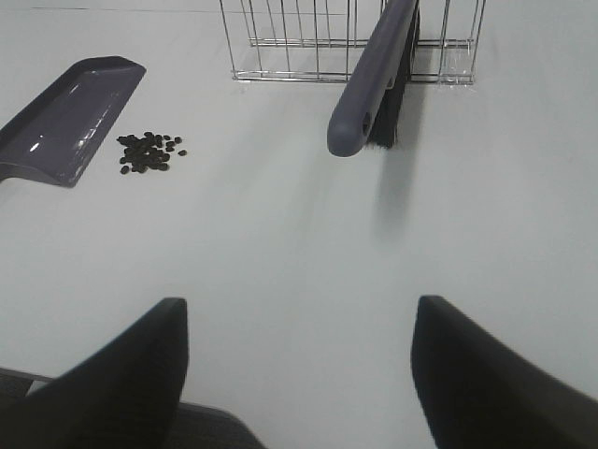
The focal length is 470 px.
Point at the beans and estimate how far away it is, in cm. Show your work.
Pixel: (148, 153)
Edges: (124, 154), (175, 149)
Size in pixels = √((175 − 124)² + (154 − 149)²) = 51 px
Actual size ≈ 5.7 cm
Distance = focal length × actual size / size in pixels = 470 × 5.7 / 51 = 52.5 cm
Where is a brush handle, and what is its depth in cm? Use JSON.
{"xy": [368, 79], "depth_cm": 36.1}
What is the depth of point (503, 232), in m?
0.41
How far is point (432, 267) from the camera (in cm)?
39.7
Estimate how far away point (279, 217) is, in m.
0.45
